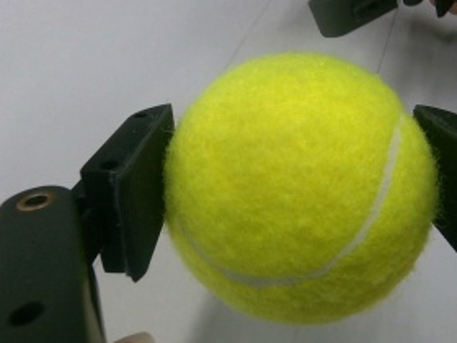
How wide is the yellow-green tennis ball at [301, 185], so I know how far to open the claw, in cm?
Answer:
It's about 6.7 cm across.
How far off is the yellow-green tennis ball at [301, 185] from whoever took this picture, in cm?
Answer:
Depth: 7.5 cm.
